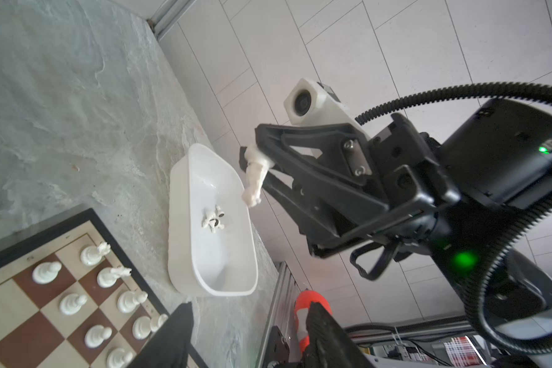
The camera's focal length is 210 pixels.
**Which 3D move takes the white pawn @ (x=131, y=298) to the white plastic chessmen @ (x=99, y=333), stated as camera left/right, up/down and forward/back distances?**
0.013 m left, 0.017 m down and 0.029 m back

**Left or right: which way does the white plastic tub @ (x=213, y=266) travel to reach the white plastic chessmen in this shot?
[A] right [B] left**
B

**Relative to where the white pawn is, is the white plastic tub @ (x=213, y=266) farther from the lens or closer to it?
[A] farther [B] closer**
A

